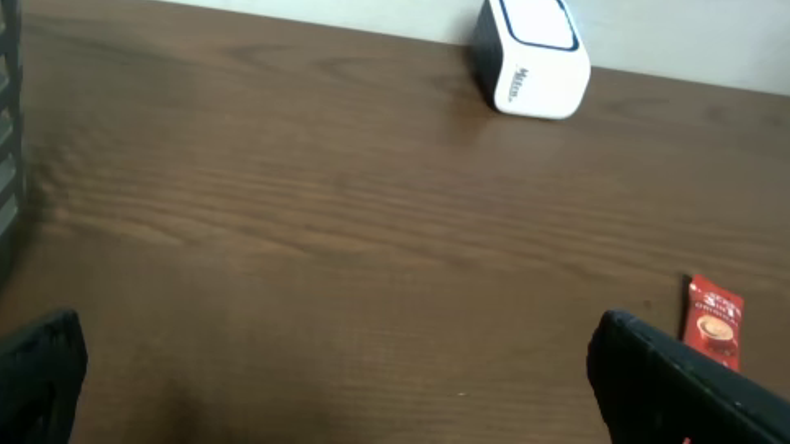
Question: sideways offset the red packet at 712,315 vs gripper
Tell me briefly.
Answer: Measured left/right from the fingertips, the red packet at 712,315 sits 23.9 centimetres to the right.

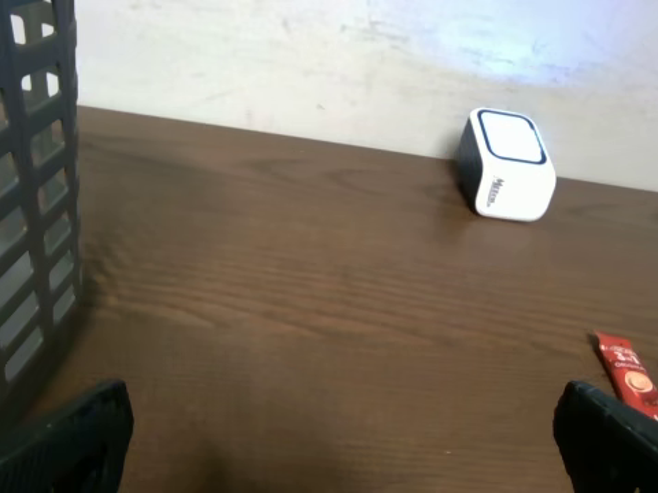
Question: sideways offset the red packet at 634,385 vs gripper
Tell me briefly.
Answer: Measured left/right from the fingertips, the red packet at 634,385 sits 20.8 centimetres to the right.

